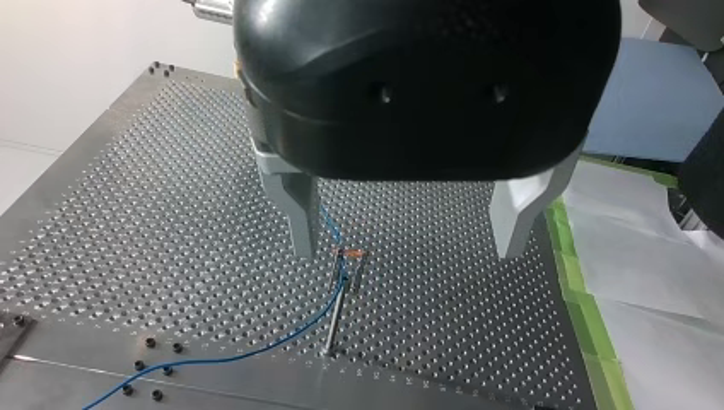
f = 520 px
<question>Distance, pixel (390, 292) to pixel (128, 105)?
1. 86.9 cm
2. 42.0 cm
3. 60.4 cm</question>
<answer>3.</answer>
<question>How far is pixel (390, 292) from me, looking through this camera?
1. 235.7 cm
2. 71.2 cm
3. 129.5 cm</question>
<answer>2.</answer>
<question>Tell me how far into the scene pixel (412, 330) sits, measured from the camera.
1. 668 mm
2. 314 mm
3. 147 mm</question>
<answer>1.</answer>
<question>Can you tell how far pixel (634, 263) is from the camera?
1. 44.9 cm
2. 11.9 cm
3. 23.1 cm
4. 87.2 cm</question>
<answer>4.</answer>
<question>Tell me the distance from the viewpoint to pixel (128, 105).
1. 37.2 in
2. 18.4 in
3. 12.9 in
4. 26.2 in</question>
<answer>1.</answer>
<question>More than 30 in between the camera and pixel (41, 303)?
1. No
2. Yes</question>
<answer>1.</answer>
